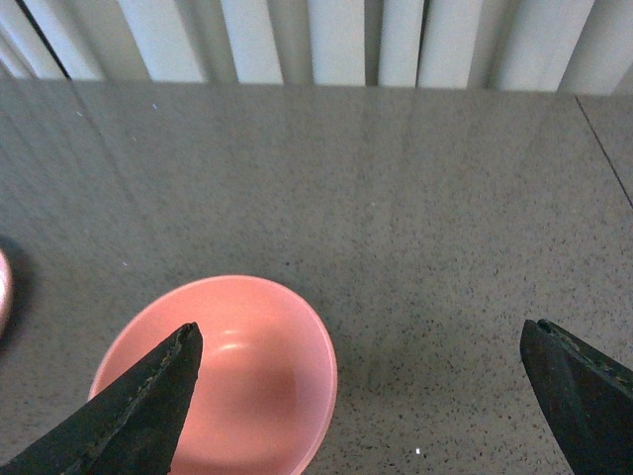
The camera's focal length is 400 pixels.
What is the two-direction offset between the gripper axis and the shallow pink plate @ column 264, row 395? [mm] 44 millimetres left and 153 millimetres down
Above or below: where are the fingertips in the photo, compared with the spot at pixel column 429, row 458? above
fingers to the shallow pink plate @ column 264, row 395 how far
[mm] approx. 189 millimetres
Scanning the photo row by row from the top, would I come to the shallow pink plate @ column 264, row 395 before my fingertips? no
